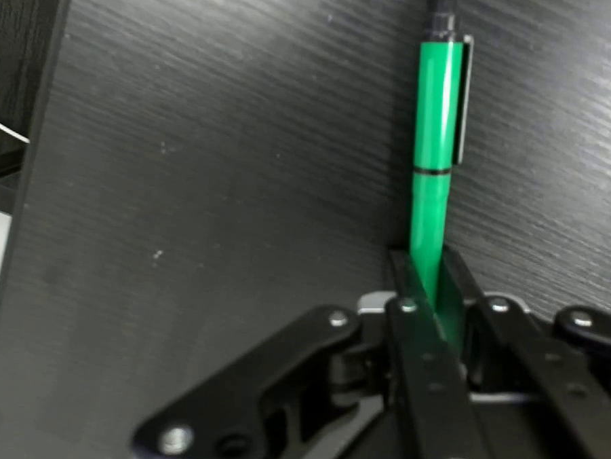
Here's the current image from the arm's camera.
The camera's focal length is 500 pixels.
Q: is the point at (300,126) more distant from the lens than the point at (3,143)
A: No.
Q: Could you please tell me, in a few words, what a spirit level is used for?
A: Checking whether a surface is level
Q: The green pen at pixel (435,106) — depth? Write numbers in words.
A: Fourteen centimetres.
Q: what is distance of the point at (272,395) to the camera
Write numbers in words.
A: Ten centimetres.
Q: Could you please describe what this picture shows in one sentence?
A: A black robotic gripper is holding a green and black pen over a dark surface with a wood-grain look.
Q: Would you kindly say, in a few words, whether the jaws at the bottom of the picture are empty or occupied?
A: Occupied, gripping an object
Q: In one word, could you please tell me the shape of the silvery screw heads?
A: Round
